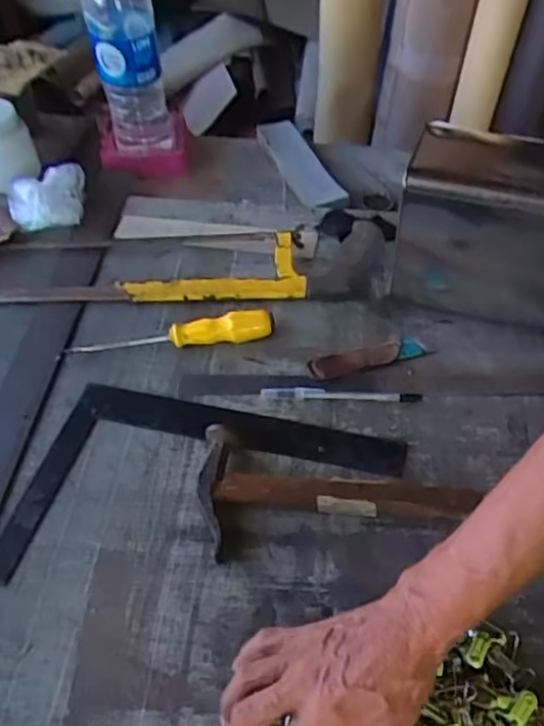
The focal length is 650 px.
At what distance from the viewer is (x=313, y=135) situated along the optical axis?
1666 millimetres

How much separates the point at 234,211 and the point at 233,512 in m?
0.438

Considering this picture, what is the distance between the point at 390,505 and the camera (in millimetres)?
525

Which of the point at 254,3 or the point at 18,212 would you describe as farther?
the point at 254,3

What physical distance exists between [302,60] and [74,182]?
1143 millimetres

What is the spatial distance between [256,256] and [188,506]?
340 mm

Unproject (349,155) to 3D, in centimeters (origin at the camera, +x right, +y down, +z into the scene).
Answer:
(11.3, -29.3, 96.0)

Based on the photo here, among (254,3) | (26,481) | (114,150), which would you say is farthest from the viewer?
(254,3)

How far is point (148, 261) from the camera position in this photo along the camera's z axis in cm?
79.3

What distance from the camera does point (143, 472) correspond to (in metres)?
0.577

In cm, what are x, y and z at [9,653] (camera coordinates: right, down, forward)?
(-19.1, 21.3, 47.2)

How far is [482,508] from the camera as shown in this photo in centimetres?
39.2

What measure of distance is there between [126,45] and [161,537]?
0.609 meters

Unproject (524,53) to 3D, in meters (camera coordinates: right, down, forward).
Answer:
(0.455, -0.551, 1.201)

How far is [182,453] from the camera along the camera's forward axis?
0.593 m

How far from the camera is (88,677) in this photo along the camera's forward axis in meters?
0.455

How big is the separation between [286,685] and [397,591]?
0.091 m

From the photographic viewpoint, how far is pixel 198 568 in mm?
514

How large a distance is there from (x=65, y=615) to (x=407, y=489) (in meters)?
0.287

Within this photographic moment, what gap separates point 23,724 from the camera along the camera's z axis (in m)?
0.437

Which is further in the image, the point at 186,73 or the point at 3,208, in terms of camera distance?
the point at 186,73

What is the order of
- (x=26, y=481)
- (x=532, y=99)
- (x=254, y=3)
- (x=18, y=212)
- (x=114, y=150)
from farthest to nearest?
(x=254, y=3), (x=532, y=99), (x=114, y=150), (x=18, y=212), (x=26, y=481)

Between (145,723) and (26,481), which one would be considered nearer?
(145,723)
